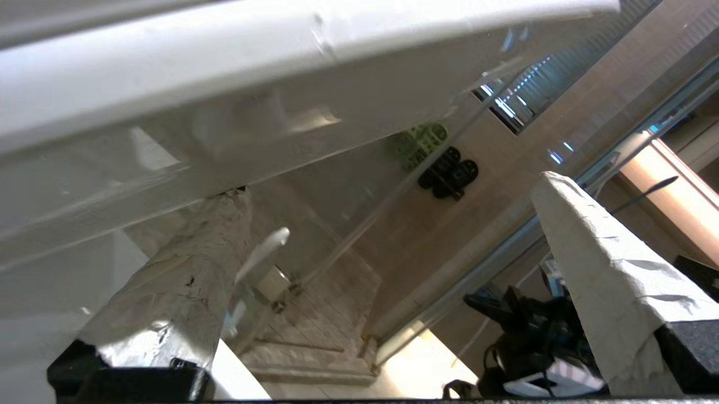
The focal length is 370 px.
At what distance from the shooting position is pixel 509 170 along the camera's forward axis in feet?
4.92

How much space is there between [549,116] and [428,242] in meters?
0.71

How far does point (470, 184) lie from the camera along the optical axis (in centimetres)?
154.9

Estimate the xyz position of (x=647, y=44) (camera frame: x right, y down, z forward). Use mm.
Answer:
(1020, -593, 1297)

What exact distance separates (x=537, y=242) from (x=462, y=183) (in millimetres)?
461

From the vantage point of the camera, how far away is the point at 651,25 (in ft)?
4.22

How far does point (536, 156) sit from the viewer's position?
1.46 metres

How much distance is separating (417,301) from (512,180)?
63.4 cm

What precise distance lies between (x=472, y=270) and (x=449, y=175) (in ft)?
1.52

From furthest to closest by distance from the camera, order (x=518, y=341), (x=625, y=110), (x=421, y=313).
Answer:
(x=421, y=313) → (x=625, y=110) → (x=518, y=341)

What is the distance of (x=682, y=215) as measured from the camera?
131.8 centimetres

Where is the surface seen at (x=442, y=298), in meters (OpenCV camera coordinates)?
(0.287, 0.317, 1.301)

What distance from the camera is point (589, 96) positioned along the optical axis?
4.516 ft

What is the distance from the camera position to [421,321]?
136.5cm

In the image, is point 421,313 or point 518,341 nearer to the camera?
point 518,341

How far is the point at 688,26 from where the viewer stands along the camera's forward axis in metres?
1.25

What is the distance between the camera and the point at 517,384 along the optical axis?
1.802 ft

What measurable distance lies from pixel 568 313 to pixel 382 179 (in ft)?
3.88

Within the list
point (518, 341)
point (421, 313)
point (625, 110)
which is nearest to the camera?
point (518, 341)

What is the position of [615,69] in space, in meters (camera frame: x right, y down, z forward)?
(0.935, -0.519, 1.339)

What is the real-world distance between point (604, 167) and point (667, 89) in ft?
0.76

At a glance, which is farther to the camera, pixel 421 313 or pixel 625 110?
pixel 421 313
